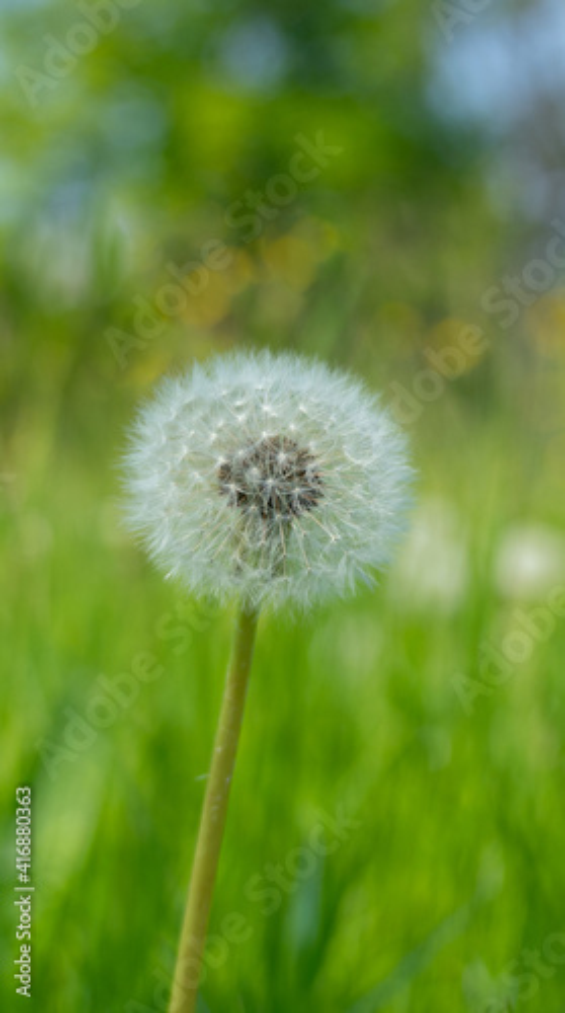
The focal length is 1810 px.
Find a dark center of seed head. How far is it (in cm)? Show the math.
Position in the image: (272, 479)
Opposite edges: (219, 477), (320, 483)
Apparent size = √((320 − 219)² + (483 − 477)²) = 101 px
Actual size ≈ 1.6 cm
Distance from the camera = focal length × actual size / apparent size = 1810 × 1.6 / 101 = 28.7 cm
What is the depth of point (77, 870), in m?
0.39
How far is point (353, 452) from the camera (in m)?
0.30
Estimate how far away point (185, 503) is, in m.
0.29
